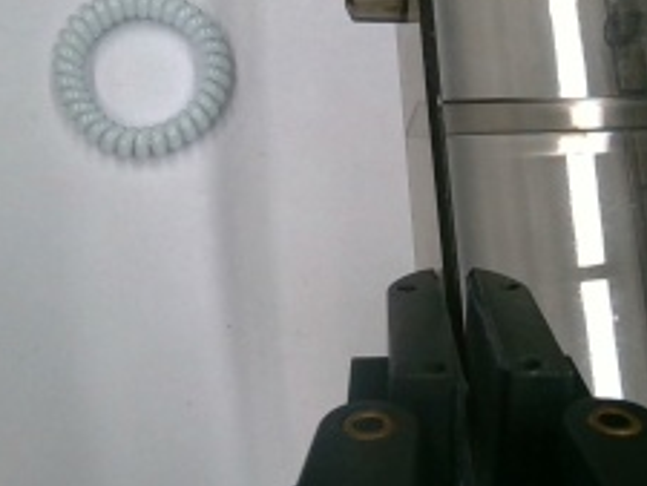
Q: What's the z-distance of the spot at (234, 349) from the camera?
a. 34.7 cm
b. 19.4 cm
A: b
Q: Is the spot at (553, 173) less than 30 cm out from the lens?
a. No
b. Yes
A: b
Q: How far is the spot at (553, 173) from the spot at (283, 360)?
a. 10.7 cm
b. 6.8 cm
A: a
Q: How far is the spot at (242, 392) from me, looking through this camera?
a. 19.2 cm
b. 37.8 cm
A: a
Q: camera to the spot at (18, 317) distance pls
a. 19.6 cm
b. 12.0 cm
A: a
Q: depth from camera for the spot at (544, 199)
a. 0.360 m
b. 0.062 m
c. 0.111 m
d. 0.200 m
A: d
